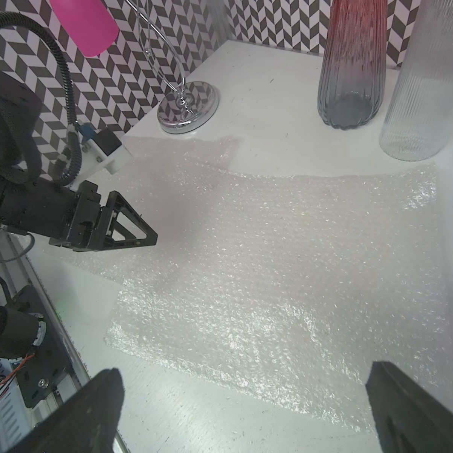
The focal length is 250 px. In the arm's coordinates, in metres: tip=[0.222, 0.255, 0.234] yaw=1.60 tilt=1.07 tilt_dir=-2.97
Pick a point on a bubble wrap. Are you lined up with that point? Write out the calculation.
Bubble wrap: at (287, 285)
Spot straight below the gripper: (273, 401)
Gap right in the image: about 0.030 m
Gap up in the image: about 0.118 m
Image right, in the arm's axes = (cos(yaw), sin(yaw)) = (cos(1.60), sin(1.60)) = (-0.029, 1.000)
Image up, in the arm's axes = (-sin(yaw), cos(yaw)) = (-1.000, -0.029)
Move = gap right * image right + gap up * image up = 0.030 * (-0.029, 1.000) + 0.118 * (-1.000, -0.029) = (-0.119, 0.027) m
Target = tip + move = (0.222, 0.255) + (-0.119, 0.027) = (0.103, 0.282) m
Distance to move = sqrt((-0.119)^2 + 0.027^2) = 0.122 m
Lined up (within 0.02 m)? 0.122 >= 0.02, so no
